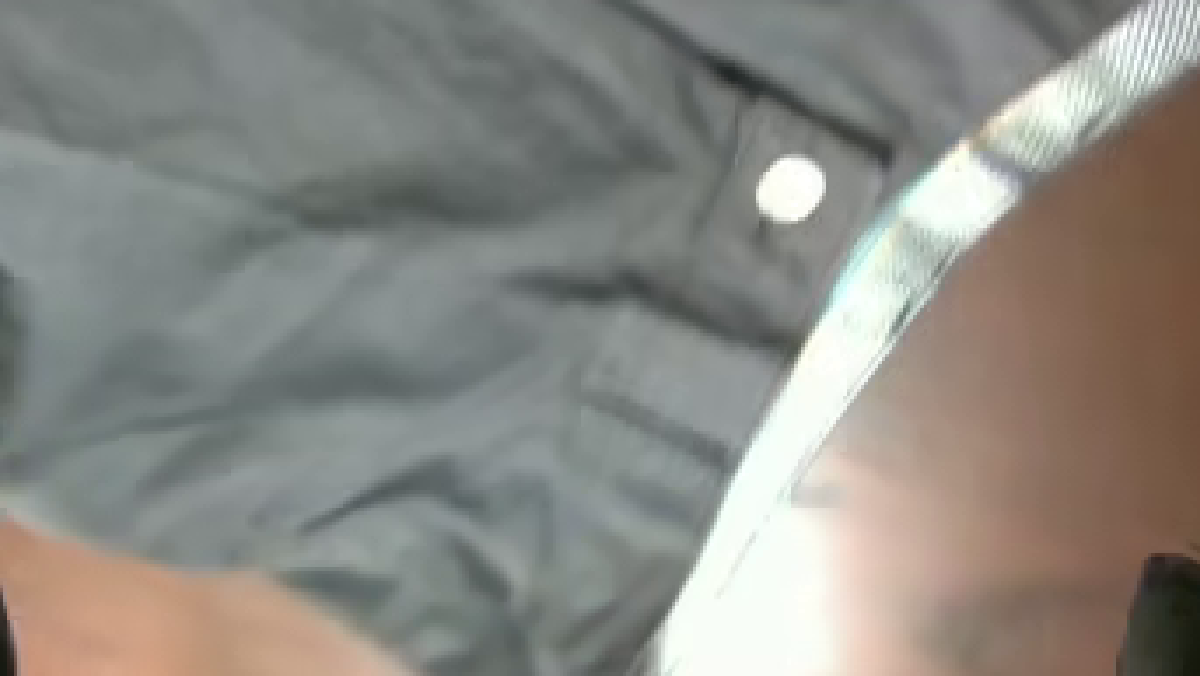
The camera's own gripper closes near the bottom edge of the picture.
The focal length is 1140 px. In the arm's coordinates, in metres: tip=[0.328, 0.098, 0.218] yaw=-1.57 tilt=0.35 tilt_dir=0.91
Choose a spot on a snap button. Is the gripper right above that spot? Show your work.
Snap button: at (792, 187)
Spot straight below the gripper: (793, 191)
Gap right in the picture ≈ 0.000 m
Gap up in the picture ≈ 0.002 m
Picture right, in the arm's axes = (cos(yaw), sin(yaw)) = (cos(-1.57), sin(-1.57)) = (0.001, -1.000)
Picture up, in the arm's axes = (-sin(yaw), cos(yaw)) = (1.000, 0.001)
Move = gap right × picture right + gap up × picture up = 0.000 × (0.001, -1.000) + 0.002 × (1.000, 0.001) = (0.002, 0.000) m
New position = tip + move = (0.328, 0.098) + (0.002, 0.000) = (0.330, 0.098) m
Distance to move = √(0.002² + 0.000²) = 0.002 m
Lined up (within 0.02 m)? 0.002 < 0.02, so yes
